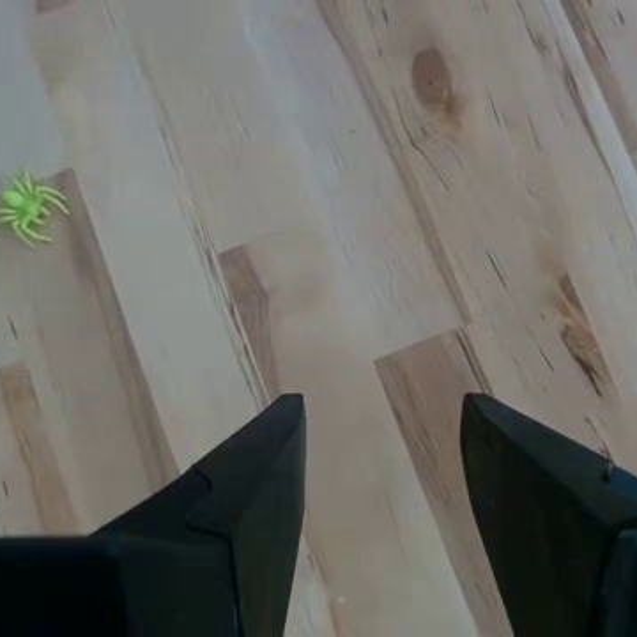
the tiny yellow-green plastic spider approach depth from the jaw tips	14cm.
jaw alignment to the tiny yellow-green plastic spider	14cm to the left / 2cm up.
